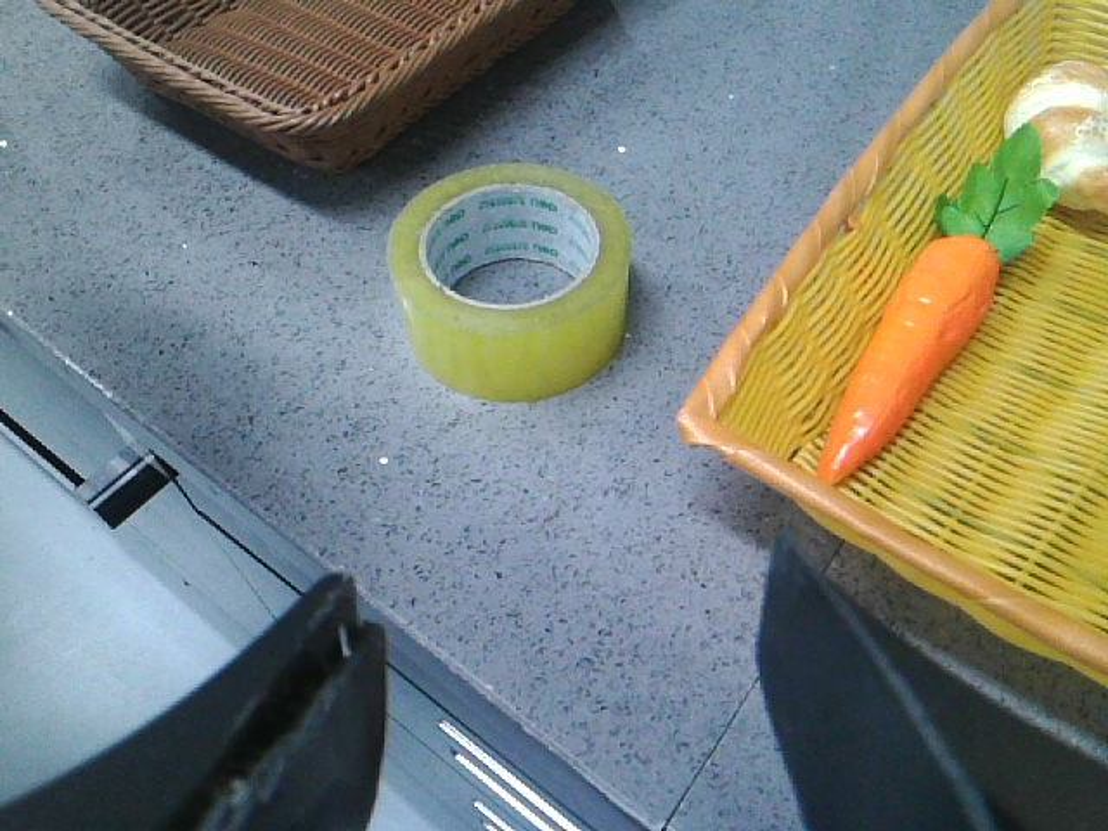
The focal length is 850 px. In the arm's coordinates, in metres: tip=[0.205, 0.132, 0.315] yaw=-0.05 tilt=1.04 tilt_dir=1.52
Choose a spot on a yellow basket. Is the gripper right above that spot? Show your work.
Yellow basket: pixel (982, 502)
Going straight down, the gripper lands: below the picture
Error right in the picture ≈ 0.166 m
Error up in the picture ≈ 0.134 m
Picture right, in the arm's axes = (cos(yaw), sin(yaw)) = (cos(-0.05), sin(-0.05)) = (0.999, -0.050)
Picture up, in the arm's axes = (-sin(yaw), cos(yaw)) = (0.050, 0.999)
Move = error right * picture right + error up * picture up = 0.166 * (0.999, -0.050) + 0.134 * (0.050, 0.999) = (0.173, 0.126) m
New position = tip + move = (0.205, 0.132) + (0.173, 0.126) = (0.378, 0.258) m
Distance to move = sqrt(0.173^2 + 0.126^2) = 0.214 m
Lined up (within 0.02 m)? 0.214 >= 0.02, so no
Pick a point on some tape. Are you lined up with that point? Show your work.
Tape: pixel (478, 217)
Going straight down, the gripper lands: below the picture
Error right in the picture ≈ -0.041 m
Error up in the picture ≈ 0.283 m
Picture right, in the arm's axes = (cos(yaw), sin(yaw)) = (cos(-0.05), sin(-0.05)) = (0.999, -0.050)
Picture up, in the arm's axes = (-sin(yaw), cos(yaw)) = (0.050, 0.999)
Move = error right * picture right + error up * picture up = -0.041 * (0.999, -0.050) + 0.283 * (0.050, 0.999) = (-0.027, 0.285) m
New position = tip + move = (0.205, 0.132) + (-0.027, 0.285) = (0.178, 0.417) m
Distance to move = sqrt((-0.027)^2 + 0.285^2) = 0.286 m
Lined up (within 0.02 m)? 0.286 >= 0.02, so no
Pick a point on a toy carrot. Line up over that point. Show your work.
Toy carrot: pixel (940, 302)
Going straight down, the gripper lands: below the picture
Error right in the picture ≈ 0.160 m
Error up in the picture ≈ 0.210 m
Picture right, in the arm's axes = (cos(yaw), sin(yaw)) = (cos(-0.05), sin(-0.05)) = (0.999, -0.050)
Picture up, in the arm's axes = (-sin(yaw), cos(yaw)) = (0.050, 0.999)
Move = error right * picture right + error up * picture up = 0.160 * (0.999, -0.050) + 0.210 * (0.050, 0.999) = (0.170, 0.202) m
New position = tip + move = (0.205, 0.132) + (0.170, 0.202) = (0.375, 0.334) m
Distance to move = sqrt(0.170^2 + 0.202^2) = 0.264 m
Lined up before the move (within 0.02 m)? 0.264 >= 0.02, so no
